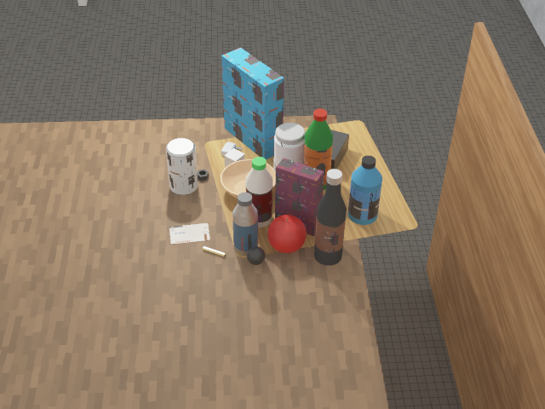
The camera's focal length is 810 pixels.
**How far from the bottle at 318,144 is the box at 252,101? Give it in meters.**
0.21m.

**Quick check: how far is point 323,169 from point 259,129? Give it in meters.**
0.19m.

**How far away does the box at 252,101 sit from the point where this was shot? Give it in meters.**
1.91m.

